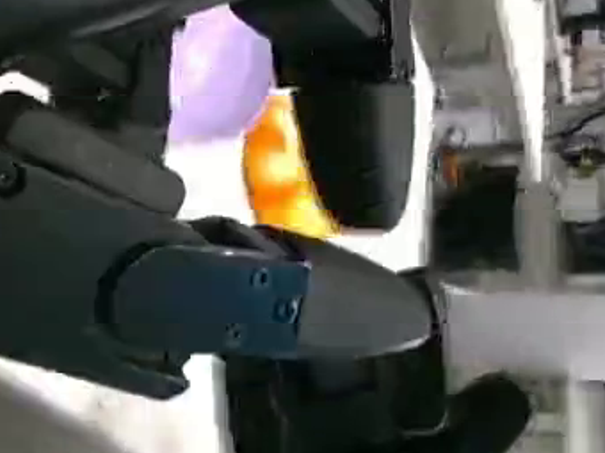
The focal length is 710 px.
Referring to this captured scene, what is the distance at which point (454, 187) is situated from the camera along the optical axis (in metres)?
2.725

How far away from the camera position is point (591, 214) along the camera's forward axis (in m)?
5.137

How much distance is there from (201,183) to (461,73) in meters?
1.015

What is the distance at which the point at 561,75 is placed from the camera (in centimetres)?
301.2

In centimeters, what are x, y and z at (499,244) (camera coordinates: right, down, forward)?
(72.4, 6.3, 260.1)

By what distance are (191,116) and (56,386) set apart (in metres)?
0.152

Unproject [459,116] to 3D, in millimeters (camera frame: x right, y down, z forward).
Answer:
(612, -431, 2699)

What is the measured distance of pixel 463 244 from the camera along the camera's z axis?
266.7 centimetres

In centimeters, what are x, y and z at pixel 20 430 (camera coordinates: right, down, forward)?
(-51.6, 37.4, 132.3)

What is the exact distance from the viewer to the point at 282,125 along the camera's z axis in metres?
0.438

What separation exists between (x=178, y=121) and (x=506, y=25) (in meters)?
0.921

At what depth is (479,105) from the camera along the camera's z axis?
2.669 meters

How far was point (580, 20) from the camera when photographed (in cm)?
255.3

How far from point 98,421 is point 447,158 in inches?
99.41

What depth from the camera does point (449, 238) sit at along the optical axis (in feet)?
8.844

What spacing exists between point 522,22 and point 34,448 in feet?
4.019

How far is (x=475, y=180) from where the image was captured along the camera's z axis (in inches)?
106.03
